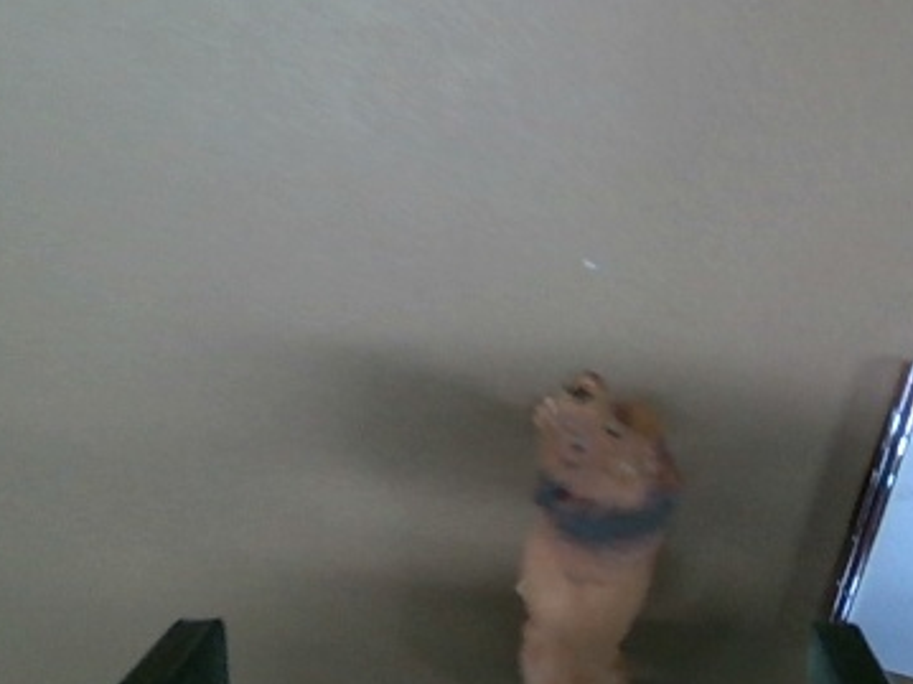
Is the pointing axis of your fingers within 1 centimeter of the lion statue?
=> No
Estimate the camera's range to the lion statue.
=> Close to 24.9 centimeters.
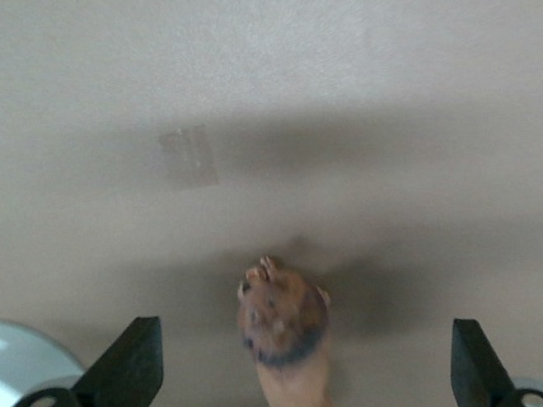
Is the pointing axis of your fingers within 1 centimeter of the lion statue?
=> No
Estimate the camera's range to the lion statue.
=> Close to 20.3 centimeters.
